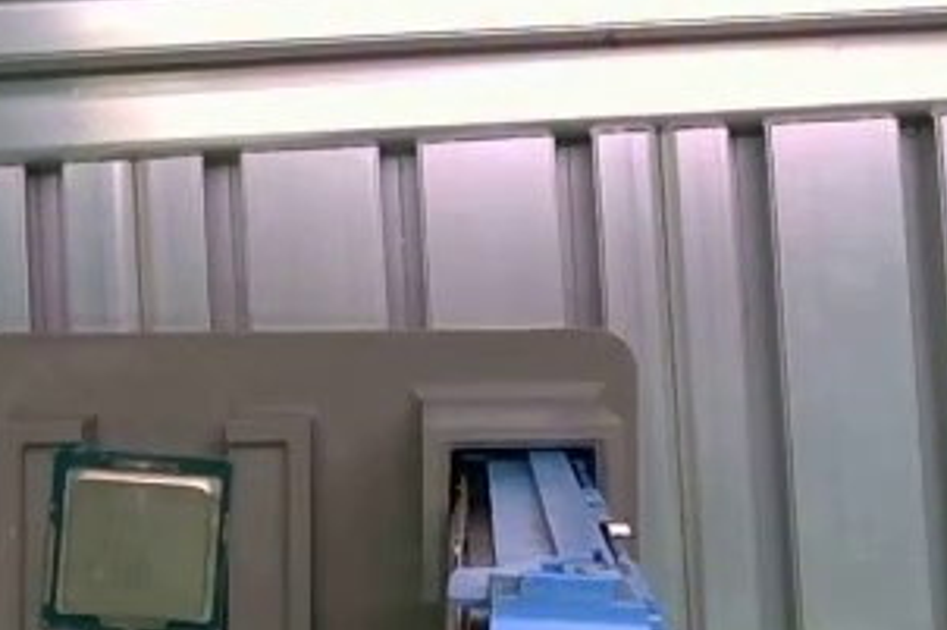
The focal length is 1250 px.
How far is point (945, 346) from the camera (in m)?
0.288
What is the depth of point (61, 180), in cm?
27.7
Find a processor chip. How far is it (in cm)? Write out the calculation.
Pixel: (136, 521)
Edge pixels: (52, 538), (221, 548)
Span in the image = sqrt((221 - 52)**2 + (548 - 538)**2) = 169 px
Physical span ~ 3.5 cm
Distance from the camera = focal length * physical span / span in the image = 1250 * 3.5 / 169 = 25.9 cm
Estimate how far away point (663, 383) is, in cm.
28.4
